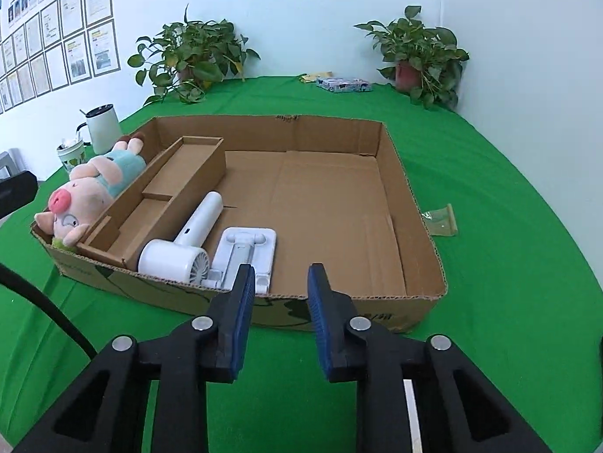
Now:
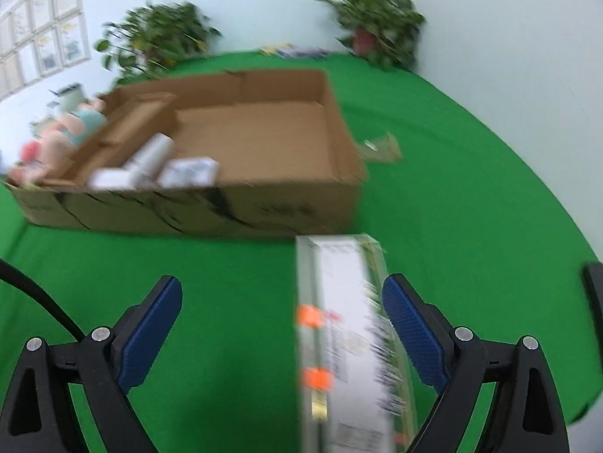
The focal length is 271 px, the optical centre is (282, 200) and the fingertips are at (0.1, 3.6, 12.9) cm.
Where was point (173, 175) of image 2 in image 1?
[232, 251]
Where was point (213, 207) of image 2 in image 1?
[289, 310]
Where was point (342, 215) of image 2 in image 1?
[416, 318]
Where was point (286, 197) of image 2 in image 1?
[369, 309]
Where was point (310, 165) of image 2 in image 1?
[376, 249]
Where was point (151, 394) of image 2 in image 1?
out of view
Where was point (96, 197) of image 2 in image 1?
[147, 281]
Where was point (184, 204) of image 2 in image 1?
[256, 305]
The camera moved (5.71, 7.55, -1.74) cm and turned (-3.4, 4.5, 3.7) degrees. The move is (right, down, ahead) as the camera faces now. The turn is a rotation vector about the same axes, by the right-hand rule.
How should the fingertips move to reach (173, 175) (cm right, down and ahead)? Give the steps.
Same point in image 1: (232, 251)
Lens distortion: small
With the camera's turn undone = (232, 251) rotated by (3.4, -4.5, -3.7) degrees = (213, 239)
Parallax in y = 239 - 175 = 64 px
Pixels from centre = 239 - 200 = 39 px
Depth = (focal length * move down - pixels from centre * move ahead) / parallax = (271 * 7.55 - 39 * (-1.74)) / 64 = (2046.05 - (-67.86)) / 64 = 2113.91 / 64 = 33.0 cm
Right of the camera: about -14.2 cm
Down from the camera: about -3.2 cm
Offset = (right, down, depth) - fingertips = (-14.2, -3.2, 33.0) - (0.1, 3.6, 12.9) = (-14.3, -6.8, 20.1) cm
Between the fingers? no
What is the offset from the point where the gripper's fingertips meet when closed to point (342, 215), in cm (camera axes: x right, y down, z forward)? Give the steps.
Same point in image 1: (416, 318)
Lens distortion: too large to triangulate
Depth by eye: about 24.6 cm
Right of the camera: about 5.6 cm
Down from the camera: about 1.4 cm
Offset = (right, down, depth) - fingertips = (5.6, 1.4, 24.6) - (0.1, 3.6, 12.9) = (5.5, -2.2, 11.7) cm
Between the fingers? no
